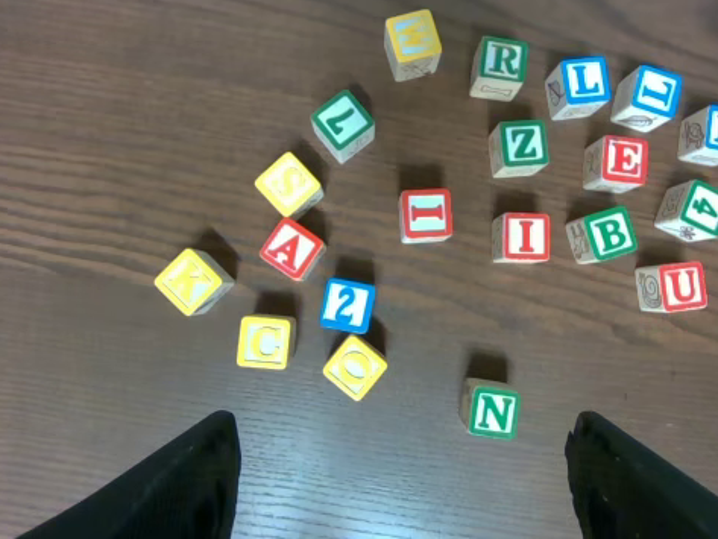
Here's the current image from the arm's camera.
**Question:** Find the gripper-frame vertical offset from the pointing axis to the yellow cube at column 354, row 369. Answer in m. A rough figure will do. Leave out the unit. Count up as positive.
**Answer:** -0.12

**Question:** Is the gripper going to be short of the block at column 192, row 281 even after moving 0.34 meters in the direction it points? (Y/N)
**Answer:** N

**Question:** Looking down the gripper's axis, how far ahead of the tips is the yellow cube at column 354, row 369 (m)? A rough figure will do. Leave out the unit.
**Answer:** 0.17

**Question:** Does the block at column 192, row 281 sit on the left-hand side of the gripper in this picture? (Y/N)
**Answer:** Y

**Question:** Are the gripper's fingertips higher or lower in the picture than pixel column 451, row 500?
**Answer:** higher

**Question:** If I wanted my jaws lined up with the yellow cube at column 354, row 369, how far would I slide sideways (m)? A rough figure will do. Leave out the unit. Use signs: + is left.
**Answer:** +0.03

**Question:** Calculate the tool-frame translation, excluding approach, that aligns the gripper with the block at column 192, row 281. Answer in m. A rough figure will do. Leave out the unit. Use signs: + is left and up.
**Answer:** [+0.12, -0.07]

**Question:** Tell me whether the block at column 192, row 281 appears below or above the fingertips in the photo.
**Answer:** above

